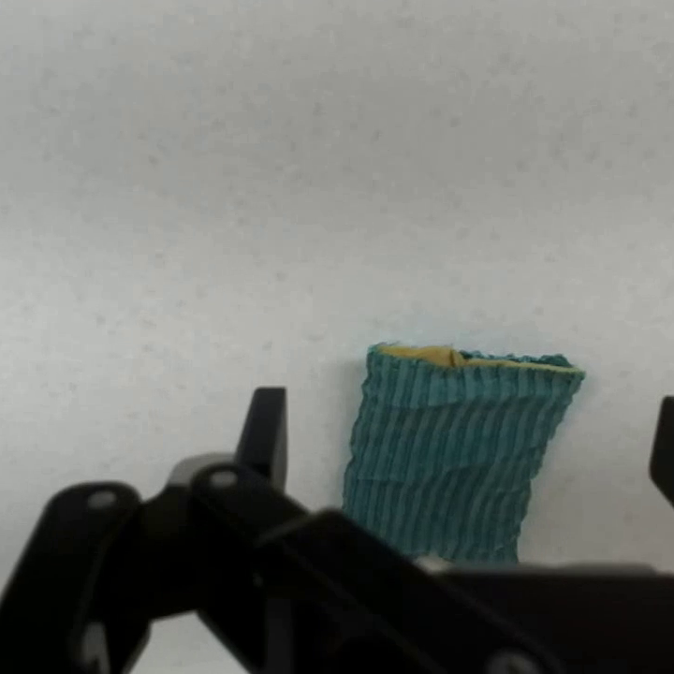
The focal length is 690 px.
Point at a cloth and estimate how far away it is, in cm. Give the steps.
Pixel: (451, 449)
Edges: (350, 437), (541, 463)
Size in the image = sqrt((541 - 350)^2 + (463 - 437)^2) = 193 px
Actual size: about 7.8 cm
Distance = focal length * actual size / size in the image = 690 * 7.8 / 193 = 27.9 cm
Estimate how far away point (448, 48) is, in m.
0.243
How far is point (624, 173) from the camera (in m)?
0.256
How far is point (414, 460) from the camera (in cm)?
27.2
